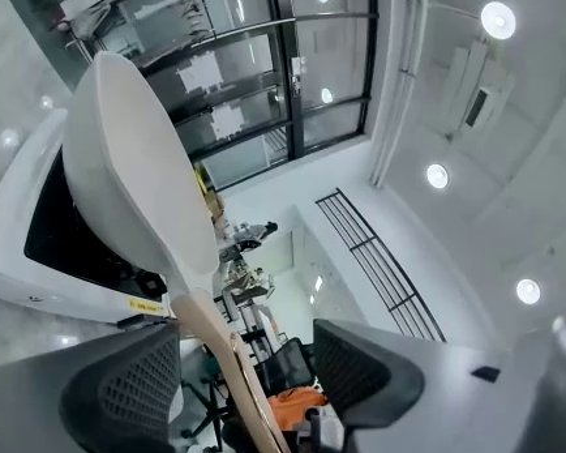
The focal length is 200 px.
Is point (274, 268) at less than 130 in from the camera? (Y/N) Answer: N
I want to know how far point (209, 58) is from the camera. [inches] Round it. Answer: around 74 in
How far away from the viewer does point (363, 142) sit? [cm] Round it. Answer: around 394 cm
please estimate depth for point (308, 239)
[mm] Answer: around 4856 mm
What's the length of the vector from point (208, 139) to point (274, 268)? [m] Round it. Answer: around 5.31 m
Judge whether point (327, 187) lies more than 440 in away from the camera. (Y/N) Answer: N
